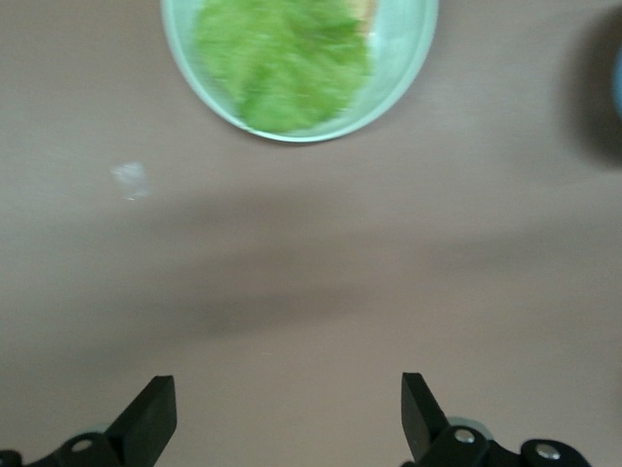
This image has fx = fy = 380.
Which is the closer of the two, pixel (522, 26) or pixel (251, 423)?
pixel (522, 26)
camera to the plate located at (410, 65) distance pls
about 11.4 inches
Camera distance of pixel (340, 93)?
about 11.3 inches
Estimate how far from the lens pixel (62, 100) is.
about 12.8 inches
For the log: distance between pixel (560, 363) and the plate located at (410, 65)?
about 12.1 inches
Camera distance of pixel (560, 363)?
about 14.1 inches
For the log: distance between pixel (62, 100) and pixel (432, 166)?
about 12.5 inches
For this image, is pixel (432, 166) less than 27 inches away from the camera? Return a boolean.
true
